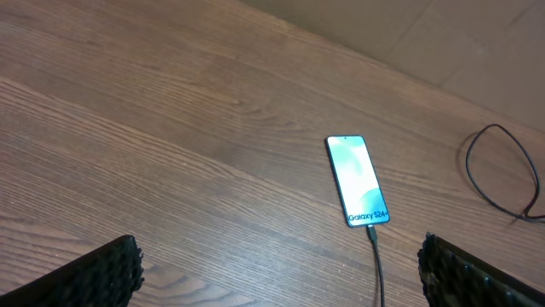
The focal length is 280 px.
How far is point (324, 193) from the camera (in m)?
0.442
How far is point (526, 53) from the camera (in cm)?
52.5
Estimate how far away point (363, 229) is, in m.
0.430
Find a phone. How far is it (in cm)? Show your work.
Pixel: (360, 193)
Edge pixels: (344, 135), (369, 223)
Span in pixels = √((369 − 344)² + (223 − 135)²) = 91 px
Real span ≈ 15.3 cm
Distance = focal length × real span ÷ span in pixels = 280 × 15.3 ÷ 91 = 47.1 cm
